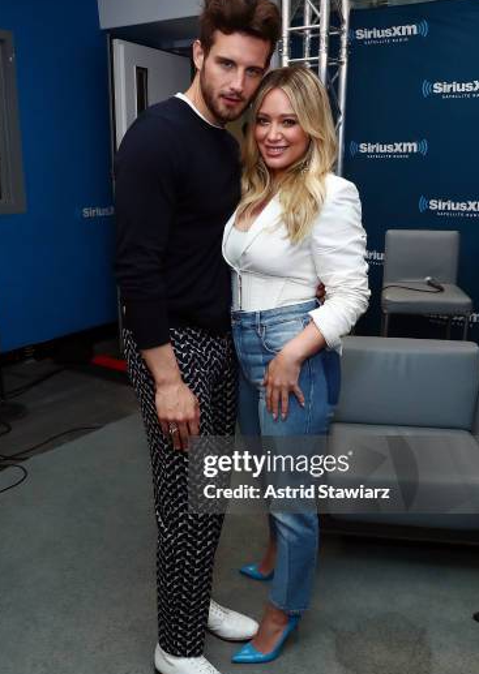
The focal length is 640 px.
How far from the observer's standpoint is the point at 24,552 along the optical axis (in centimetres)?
220

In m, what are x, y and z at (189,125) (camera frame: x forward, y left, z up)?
(1.27, 0.10, 0.42)

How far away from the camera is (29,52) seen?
13.9 feet

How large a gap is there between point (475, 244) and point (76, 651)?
375 centimetres

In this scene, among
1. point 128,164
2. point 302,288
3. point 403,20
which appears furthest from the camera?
point 403,20

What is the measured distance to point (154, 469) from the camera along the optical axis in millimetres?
1462

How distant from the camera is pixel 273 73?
1388mm

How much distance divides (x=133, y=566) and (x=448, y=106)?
12.0 feet

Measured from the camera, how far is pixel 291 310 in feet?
4.67

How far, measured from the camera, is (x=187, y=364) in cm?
138

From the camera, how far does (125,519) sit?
7.92ft

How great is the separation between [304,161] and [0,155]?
341 centimetres

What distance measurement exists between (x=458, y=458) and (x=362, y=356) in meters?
0.50

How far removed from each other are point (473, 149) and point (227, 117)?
11.5 ft

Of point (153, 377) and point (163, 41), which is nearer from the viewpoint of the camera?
point (153, 377)

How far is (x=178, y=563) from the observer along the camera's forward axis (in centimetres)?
147

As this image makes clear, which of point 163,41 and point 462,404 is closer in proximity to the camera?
point 462,404

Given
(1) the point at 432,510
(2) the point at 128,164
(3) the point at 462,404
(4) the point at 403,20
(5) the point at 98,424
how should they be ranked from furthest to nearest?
(4) the point at 403,20 > (5) the point at 98,424 > (3) the point at 462,404 > (1) the point at 432,510 > (2) the point at 128,164

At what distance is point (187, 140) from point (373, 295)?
3800 millimetres

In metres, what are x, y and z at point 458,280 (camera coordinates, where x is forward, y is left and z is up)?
(4.58, -1.55, 0.40)

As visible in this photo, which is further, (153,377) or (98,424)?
(98,424)

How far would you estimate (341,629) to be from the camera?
1.83m

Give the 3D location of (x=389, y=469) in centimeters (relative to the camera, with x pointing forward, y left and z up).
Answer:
(199, -46, -41)
